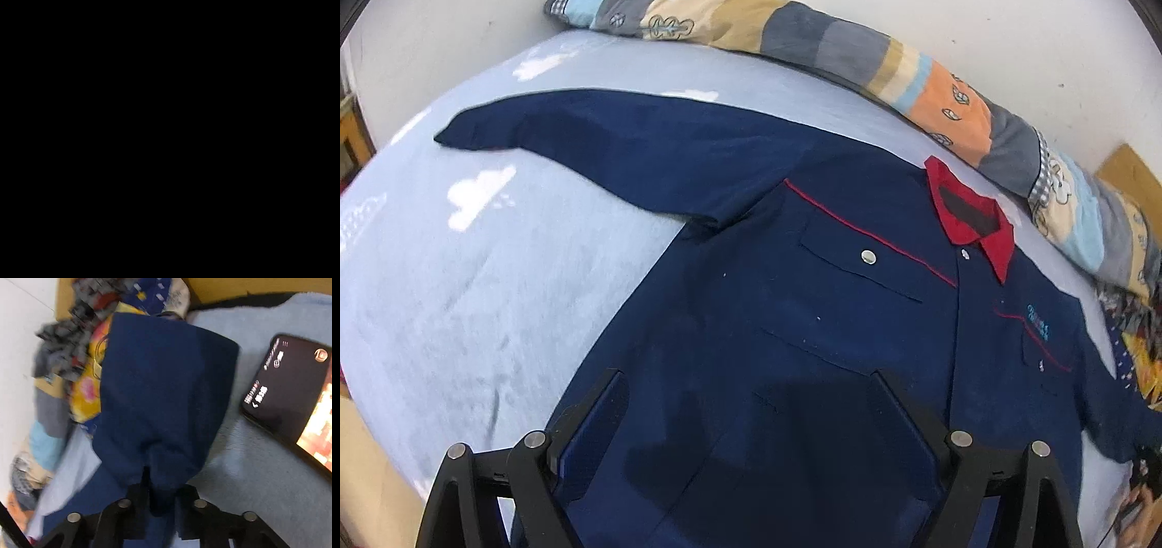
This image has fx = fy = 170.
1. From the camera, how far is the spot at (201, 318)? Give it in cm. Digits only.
25.9
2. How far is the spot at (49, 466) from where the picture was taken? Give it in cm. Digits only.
44.0
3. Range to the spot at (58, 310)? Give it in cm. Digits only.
64.7
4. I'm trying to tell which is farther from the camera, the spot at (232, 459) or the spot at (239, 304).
spot at (239, 304)
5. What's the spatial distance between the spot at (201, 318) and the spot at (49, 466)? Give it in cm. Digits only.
60.1
